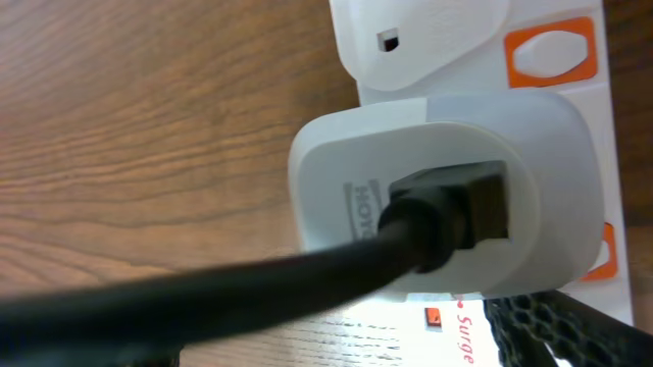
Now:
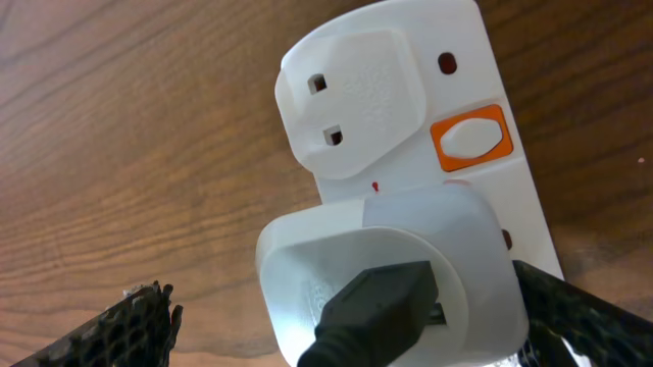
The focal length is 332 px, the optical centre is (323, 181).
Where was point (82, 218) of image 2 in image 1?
[95, 129]
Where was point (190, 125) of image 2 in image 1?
[219, 34]
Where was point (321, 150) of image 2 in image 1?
[372, 56]
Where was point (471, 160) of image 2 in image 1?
[545, 80]
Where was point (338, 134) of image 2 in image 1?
[393, 39]
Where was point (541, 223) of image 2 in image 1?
[611, 160]
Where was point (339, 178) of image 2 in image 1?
[387, 90]
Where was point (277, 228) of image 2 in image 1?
[316, 127]
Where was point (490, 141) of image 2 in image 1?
[572, 59]
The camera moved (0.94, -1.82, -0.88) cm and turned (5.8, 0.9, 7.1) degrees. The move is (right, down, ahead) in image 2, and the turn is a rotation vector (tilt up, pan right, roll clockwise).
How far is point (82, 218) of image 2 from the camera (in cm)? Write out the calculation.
In image 1: (95, 129)
Lens distortion: small
Without the rotation = (95, 129) rotated by (-5.8, -0.9, -7.1) degrees = (86, 191)
Parallax in y = 191 - 218 = -27 px
Pixels from centre = 191 - 181 = 10 px
Depth = (focal length × move down - pixels from centre × move ahead) / parallax = (332 × (-1.82) - 10 × (-0.88)) / (-27) = (-604.24 - (-8.8)) / (-27) = -595.44 / (-27) = 22.1 cm
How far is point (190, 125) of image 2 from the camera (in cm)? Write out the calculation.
In image 1: (219, 34)
Lens distortion: small
Without the rotation = (219, 34) rotated by (-5.8, -0.9, -7.1) degrees = (202, 85)
Parallax in y = 85 - 125 = -40 px
Pixels from centre = 85 - 181 = -96 px
Depth = (focal length × move down - pixels from centre × move ahead) / parallax = (332 × (-1.82) - (-96) × (-0.88)) / (-40) = (-604.24 - 84.48) / (-40) = -688.72 / (-40) = 17.2 cm
